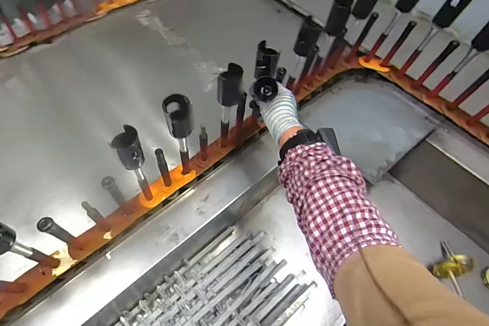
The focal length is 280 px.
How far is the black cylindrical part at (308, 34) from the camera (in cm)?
55.0
